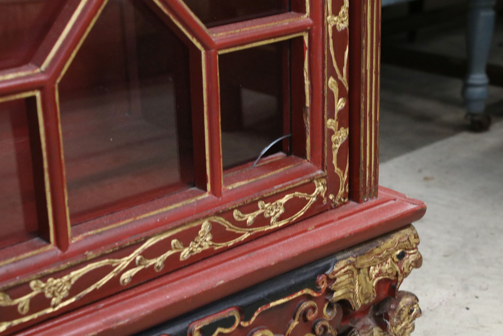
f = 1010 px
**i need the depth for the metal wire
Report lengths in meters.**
1.030 m

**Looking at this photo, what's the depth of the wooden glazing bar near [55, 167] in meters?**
0.861 m

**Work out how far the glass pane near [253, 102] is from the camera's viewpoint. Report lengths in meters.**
0.994 m

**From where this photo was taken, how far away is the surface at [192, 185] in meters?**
0.972 m

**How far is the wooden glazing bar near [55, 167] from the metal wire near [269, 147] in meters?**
0.251 m

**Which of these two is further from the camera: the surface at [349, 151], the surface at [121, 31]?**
the surface at [349, 151]

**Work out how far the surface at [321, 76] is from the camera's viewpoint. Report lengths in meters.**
1.015 m

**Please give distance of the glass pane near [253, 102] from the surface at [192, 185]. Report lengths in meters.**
0.103 m

